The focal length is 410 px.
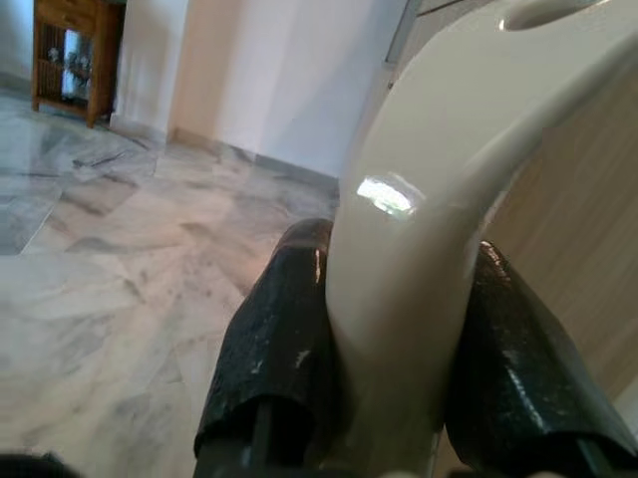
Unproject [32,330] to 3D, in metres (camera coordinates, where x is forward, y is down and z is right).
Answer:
(0.982, 0.237, -0.697)

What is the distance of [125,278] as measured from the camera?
1266 mm

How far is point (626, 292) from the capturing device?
32.74 inches

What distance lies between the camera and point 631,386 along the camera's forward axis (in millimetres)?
884

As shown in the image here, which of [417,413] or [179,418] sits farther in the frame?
[179,418]

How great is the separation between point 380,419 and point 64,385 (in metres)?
1.05

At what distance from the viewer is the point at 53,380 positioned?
0.89m

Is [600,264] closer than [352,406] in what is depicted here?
No

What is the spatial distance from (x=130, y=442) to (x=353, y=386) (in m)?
0.95

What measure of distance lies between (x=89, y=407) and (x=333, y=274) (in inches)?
39.85

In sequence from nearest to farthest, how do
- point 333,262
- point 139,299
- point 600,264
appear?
point 333,262 → point 600,264 → point 139,299

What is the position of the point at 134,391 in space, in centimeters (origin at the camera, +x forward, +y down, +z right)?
(92.6, 36.6, -42.5)

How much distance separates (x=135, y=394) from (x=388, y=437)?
1.02 m

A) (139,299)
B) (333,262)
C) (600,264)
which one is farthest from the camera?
(139,299)

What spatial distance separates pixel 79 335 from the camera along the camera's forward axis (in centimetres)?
101.6

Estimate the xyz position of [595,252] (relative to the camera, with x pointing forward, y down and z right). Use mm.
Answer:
(800, 39, 552)

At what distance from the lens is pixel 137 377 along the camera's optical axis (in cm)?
96.1

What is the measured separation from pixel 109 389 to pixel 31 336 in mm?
248

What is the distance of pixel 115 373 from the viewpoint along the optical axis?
3.115ft

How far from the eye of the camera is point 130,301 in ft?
3.89

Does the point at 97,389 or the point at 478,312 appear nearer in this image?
the point at 478,312

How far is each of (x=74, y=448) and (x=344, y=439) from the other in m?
0.96

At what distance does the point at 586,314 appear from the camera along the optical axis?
846 mm
